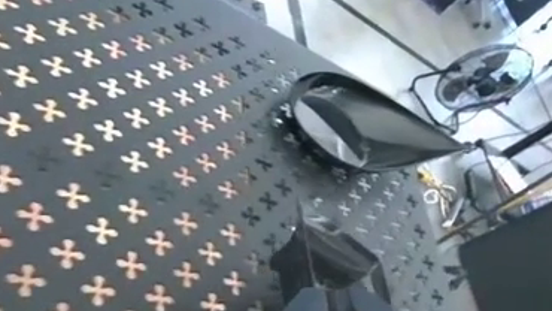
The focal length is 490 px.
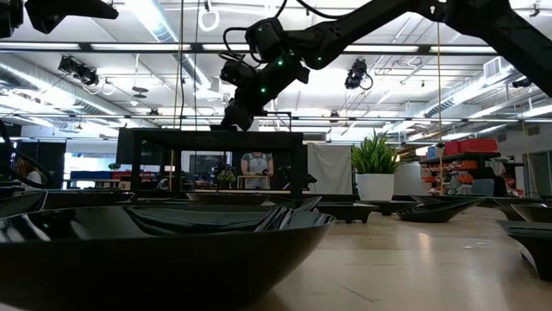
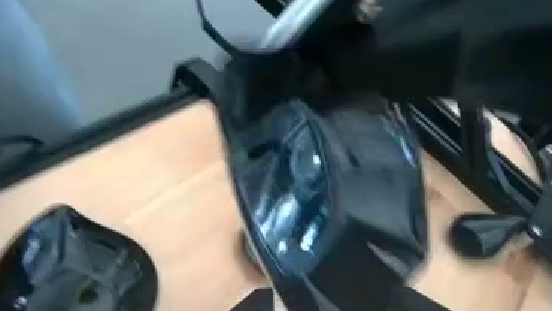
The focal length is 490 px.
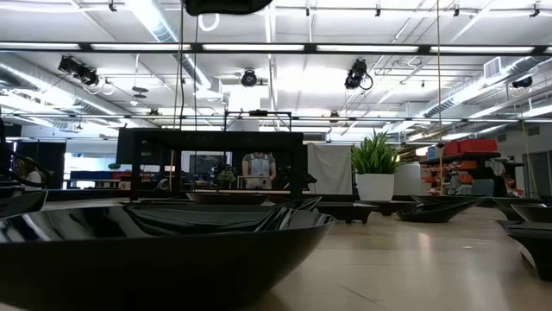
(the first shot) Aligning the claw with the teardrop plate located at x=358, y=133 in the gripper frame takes 1.6 centimeters to the right and 2.1 centimeters up.
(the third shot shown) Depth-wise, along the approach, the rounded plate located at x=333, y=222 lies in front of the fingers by 2.2 centimeters.
